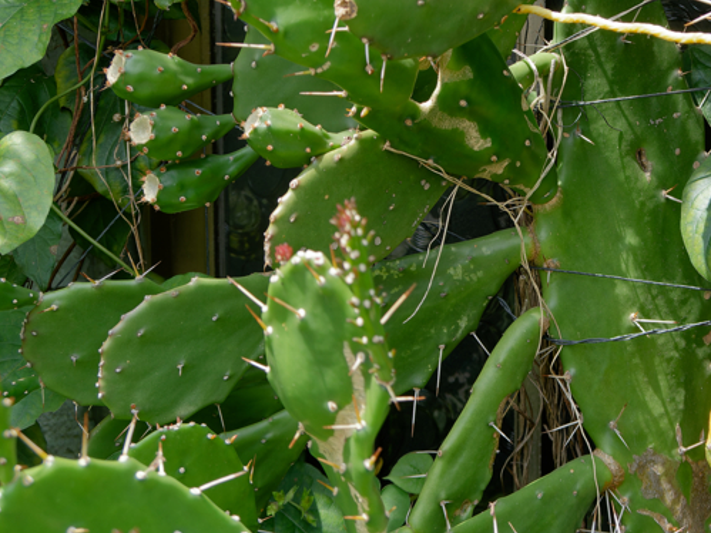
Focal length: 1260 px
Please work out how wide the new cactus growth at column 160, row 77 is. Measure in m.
0.037
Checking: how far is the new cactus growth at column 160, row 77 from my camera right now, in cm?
89.5
